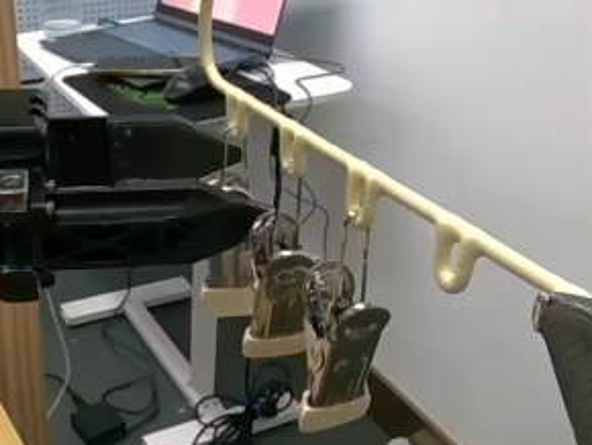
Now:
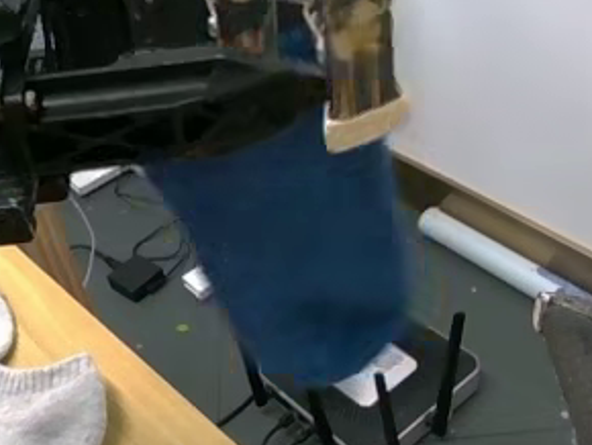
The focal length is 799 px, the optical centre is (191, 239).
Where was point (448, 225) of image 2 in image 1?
out of view
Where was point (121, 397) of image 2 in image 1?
out of view
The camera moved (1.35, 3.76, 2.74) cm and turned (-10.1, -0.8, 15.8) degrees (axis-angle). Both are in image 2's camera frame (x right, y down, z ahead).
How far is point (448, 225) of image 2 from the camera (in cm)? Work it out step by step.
In image 1: out of view, so can't triangulate
Depth ≈ 127.4 cm
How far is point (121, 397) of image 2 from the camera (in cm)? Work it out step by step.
In image 1: out of view, so can't triangulate
Depth ≈ 38.4 cm
